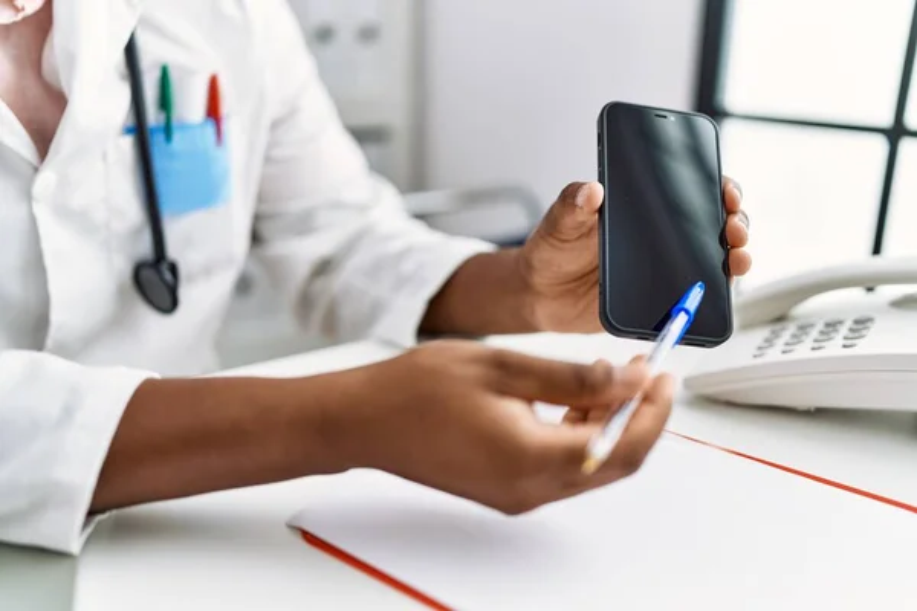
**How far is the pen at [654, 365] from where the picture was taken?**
85.6 cm.

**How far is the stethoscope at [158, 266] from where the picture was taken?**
117.8 cm.

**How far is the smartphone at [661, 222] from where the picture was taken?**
97.3 cm.

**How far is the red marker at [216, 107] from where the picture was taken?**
122.2 cm.

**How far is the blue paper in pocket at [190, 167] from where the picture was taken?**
119.9 cm.

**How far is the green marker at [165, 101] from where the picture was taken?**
117.9 cm.

